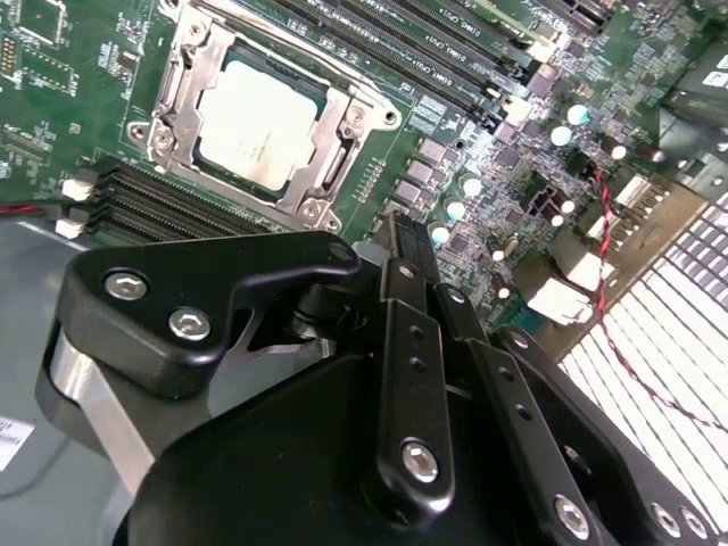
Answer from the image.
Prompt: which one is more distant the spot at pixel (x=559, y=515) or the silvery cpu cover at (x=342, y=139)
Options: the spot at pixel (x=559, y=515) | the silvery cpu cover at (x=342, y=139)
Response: the silvery cpu cover at (x=342, y=139)

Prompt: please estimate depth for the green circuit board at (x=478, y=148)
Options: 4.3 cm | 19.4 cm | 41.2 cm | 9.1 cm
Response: 19.4 cm

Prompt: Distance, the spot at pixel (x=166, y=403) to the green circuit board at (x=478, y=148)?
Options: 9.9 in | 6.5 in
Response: 6.5 in

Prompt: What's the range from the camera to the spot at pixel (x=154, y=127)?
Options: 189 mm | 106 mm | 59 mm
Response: 189 mm

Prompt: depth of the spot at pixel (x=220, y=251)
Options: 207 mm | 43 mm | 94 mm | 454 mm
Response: 94 mm

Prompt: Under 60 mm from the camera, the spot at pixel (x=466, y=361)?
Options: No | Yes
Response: No

